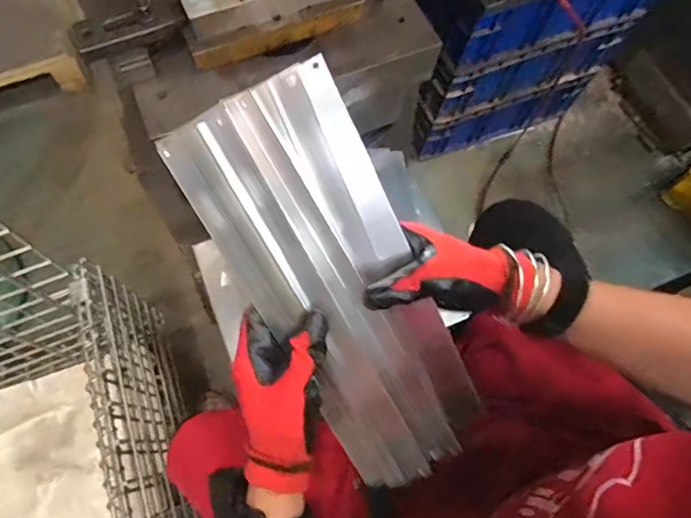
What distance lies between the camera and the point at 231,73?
52.9 cm

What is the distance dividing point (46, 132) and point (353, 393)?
4.220 ft

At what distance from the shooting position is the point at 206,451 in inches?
21.72

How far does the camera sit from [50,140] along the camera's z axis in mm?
1257

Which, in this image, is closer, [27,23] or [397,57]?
[397,57]

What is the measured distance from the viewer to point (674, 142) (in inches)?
55.48

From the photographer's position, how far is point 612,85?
144.5cm

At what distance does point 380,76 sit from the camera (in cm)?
61.2

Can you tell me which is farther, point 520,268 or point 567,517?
point 520,268

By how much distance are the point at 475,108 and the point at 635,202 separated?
47.2 centimetres

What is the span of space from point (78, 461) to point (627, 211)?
4.531 feet

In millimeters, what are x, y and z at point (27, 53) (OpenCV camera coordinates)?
(-883, -571, 1257)

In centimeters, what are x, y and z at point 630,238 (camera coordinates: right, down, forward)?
(72.1, -5.3, 126.9)

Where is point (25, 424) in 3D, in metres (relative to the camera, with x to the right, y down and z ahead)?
(-0.630, 0.327, 0.890)

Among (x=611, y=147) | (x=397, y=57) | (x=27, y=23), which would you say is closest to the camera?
(x=397, y=57)

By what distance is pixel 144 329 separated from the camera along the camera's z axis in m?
0.850

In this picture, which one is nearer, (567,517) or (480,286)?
(567,517)

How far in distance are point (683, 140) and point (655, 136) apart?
0.220 ft

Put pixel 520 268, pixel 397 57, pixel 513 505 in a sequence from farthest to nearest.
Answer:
pixel 397 57 > pixel 520 268 > pixel 513 505

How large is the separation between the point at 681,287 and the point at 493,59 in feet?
2.483

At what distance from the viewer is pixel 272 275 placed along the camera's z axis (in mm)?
342

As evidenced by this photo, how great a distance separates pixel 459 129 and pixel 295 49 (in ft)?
2.554

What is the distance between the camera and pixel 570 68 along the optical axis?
1221 millimetres
